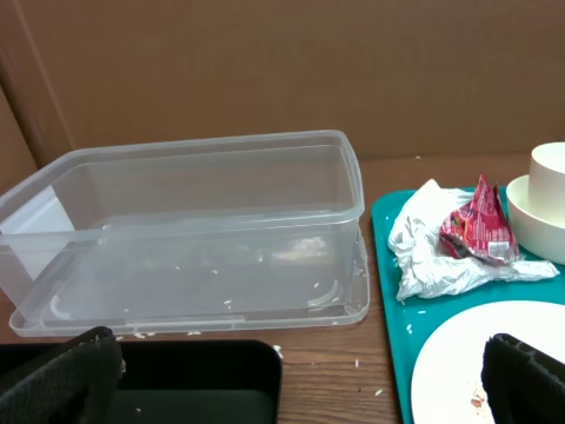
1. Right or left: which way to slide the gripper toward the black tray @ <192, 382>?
left
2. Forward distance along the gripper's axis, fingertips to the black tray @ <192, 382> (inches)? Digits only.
4.8
